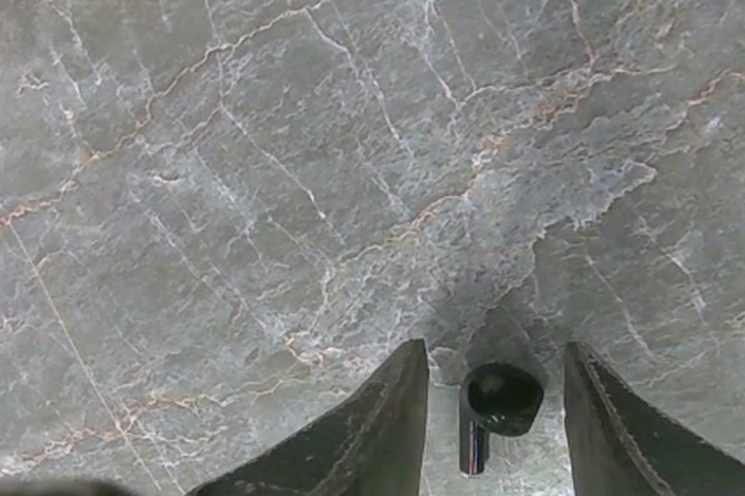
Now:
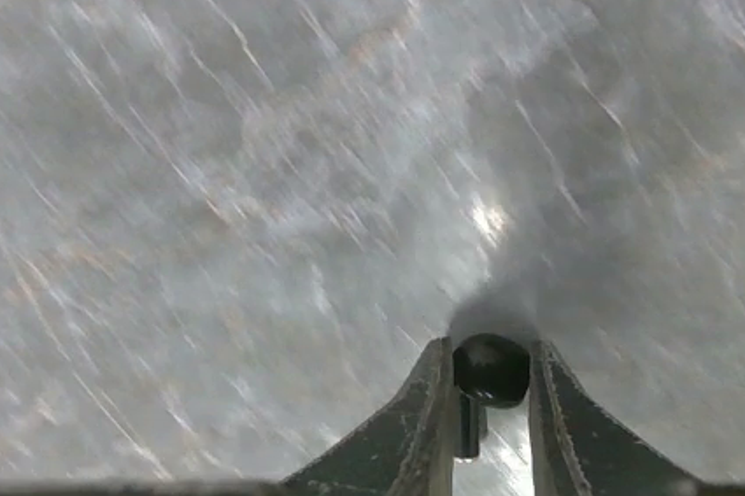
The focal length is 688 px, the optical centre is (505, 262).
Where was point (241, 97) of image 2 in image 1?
[317, 255]
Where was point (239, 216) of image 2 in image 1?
[320, 362]
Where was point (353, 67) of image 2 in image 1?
[425, 227]
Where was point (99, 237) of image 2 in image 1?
[188, 383]
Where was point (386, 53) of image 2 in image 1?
[457, 214]
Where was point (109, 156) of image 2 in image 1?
[194, 311]
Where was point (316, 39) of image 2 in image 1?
[387, 202]
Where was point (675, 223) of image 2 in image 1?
out of view
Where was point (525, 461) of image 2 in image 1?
out of view
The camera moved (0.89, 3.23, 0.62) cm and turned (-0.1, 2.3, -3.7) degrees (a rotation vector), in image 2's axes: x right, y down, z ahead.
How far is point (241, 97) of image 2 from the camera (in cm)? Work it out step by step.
In image 1: (317, 255)
Lens distortion: small
With the camera's turn undone = (317, 255) rotated by (0.1, -2.3, 3.7) degrees = (288, 241)
Disparity in y = 241 − 97 = 144 px
Pixels from centre = 241 − 262 = -21 px
Depth = (focal length × move down − pixels from centre × move ahead) ÷ disparity = (688 × 3.23 − (-21) × 0.62) ÷ 144 = (2222.24 − (-13.02)) ÷ 144 = 2235.26 ÷ 144 = 15.5 cm
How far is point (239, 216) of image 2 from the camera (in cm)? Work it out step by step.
In image 1: (320, 362)
Lens distortion: small
With the camera's turn undone = (320, 362) rotated by (0.1, -2.3, 3.7) degrees = (284, 349)
Disparity in y = 349 − 216 = 133 px
Pixels from centre = 349 − 262 = 87 px
Depth = (focal length × move down − pixels from centre × move ahead) ÷ disparity = (688 × 3.23 − 87 × 0.62) ÷ 133 = (2222.24 − 53.94) ÷ 133 = 2168.3 ÷ 133 = 16.3 cm
